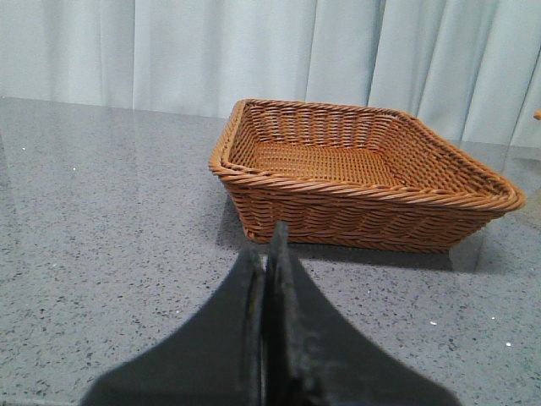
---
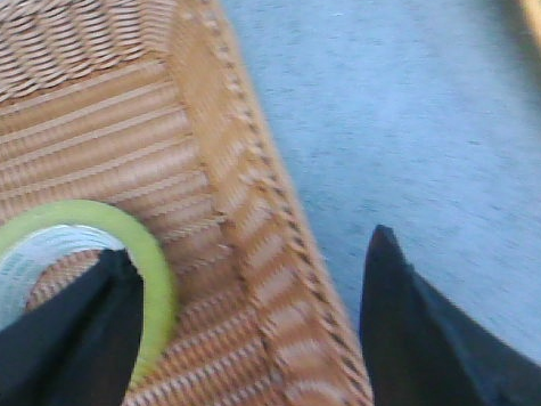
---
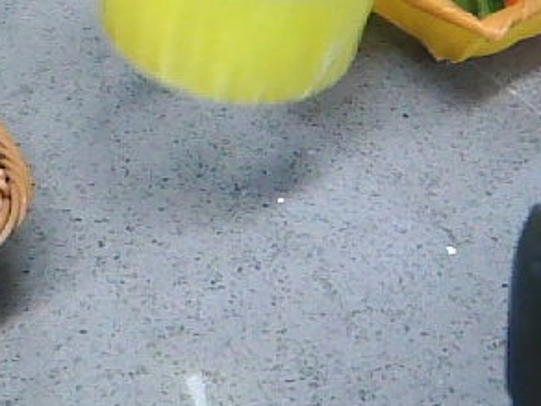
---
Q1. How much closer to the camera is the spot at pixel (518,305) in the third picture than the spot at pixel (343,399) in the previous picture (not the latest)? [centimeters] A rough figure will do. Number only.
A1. 18

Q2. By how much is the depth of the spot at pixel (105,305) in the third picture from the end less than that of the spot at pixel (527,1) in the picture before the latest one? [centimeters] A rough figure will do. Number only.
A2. 12

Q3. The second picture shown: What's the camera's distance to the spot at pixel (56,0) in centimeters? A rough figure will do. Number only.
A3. 32

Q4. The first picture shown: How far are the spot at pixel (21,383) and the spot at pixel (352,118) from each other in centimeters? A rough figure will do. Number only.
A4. 51

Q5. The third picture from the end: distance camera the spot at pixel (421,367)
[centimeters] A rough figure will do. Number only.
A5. 23

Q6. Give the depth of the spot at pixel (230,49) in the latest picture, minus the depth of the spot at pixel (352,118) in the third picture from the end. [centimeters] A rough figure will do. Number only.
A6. -29

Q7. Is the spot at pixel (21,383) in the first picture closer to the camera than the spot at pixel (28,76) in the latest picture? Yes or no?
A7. Yes.

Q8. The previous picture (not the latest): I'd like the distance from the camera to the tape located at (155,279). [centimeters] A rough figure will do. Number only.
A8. 31

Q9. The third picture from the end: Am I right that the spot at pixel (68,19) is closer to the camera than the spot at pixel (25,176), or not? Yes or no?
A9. No.

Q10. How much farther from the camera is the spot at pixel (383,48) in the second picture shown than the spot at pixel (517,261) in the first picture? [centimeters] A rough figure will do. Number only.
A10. 8

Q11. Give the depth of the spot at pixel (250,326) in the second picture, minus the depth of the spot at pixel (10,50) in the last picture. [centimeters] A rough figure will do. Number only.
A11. -14

